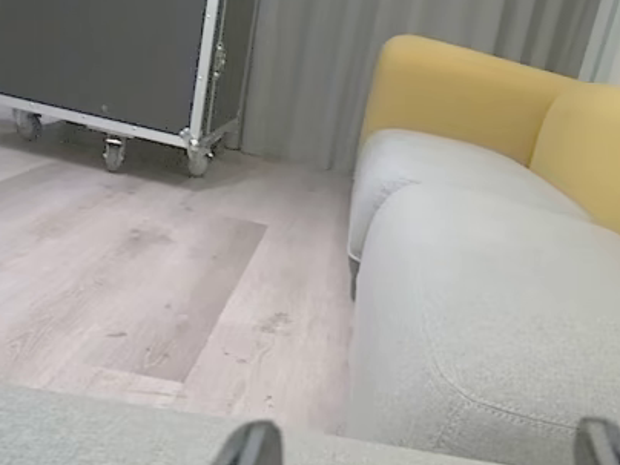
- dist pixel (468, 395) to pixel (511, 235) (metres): 0.578
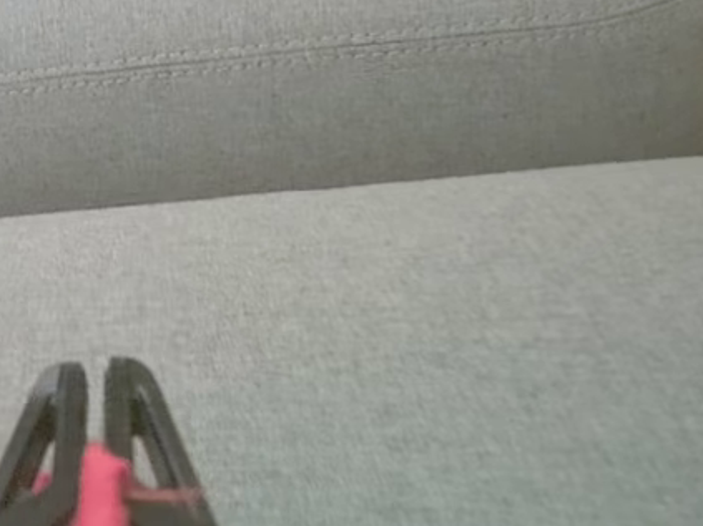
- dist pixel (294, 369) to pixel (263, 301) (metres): 0.028
